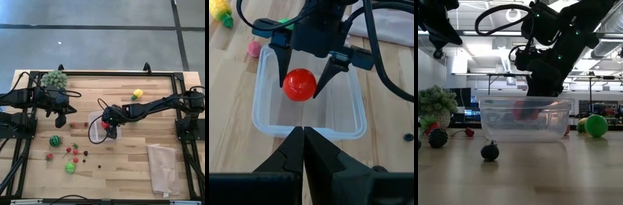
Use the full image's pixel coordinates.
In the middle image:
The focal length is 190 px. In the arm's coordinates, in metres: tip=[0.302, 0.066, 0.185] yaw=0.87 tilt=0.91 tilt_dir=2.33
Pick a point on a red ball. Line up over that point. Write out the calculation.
Red ball: at (299, 84)
Spot straight below the gripper: (279, 186)
Offset right in the picture ~ 0.024 m
Offset up in the picture ~ 0.146 m
Picture right, in the arm's axes = (cos(yaw), sin(yaw)) = (cos(0.87), sin(0.87)) = (0.645, 0.764)
Picture up, in the arm's axes = (-sin(yaw), cos(yaw)) = (-0.764, 0.645)
Move = offset right * picture right + offset up * picture up = 0.024 * (0.645, 0.764) + 0.146 * (-0.764, 0.645) = (-0.096, 0.113) m
New position = tip + move = (0.302, 0.066) + (-0.096, 0.113) = (0.206, 0.179) m
Distance to move = sqrt((-0.096)**2 + 0.113**2) = 0.148 m
Lined up already (within 0.02 m)? 0.148 >= 0.02, so no
